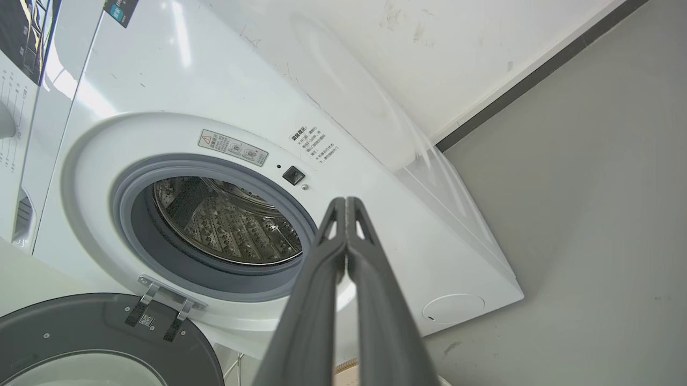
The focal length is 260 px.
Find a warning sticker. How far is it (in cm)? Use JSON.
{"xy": [213, 141], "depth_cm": 32.2}
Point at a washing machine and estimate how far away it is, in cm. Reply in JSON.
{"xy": [204, 118], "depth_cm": 30.4}
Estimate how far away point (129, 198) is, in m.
0.386
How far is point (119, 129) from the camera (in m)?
0.315
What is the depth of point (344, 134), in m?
0.288
